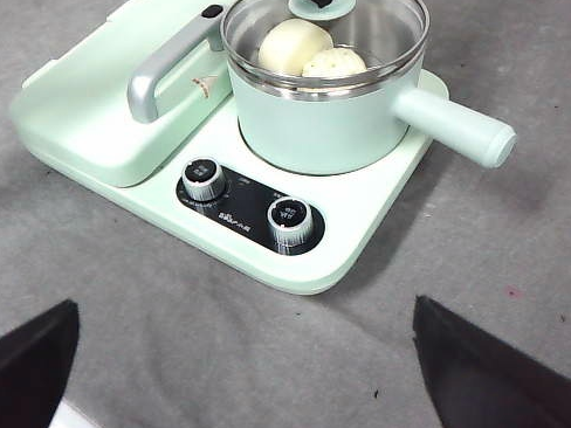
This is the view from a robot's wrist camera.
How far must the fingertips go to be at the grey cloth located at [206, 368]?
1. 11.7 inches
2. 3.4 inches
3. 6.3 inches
1.
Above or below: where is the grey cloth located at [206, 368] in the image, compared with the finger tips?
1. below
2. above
1.
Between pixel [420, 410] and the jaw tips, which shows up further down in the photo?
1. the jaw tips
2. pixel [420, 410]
2.
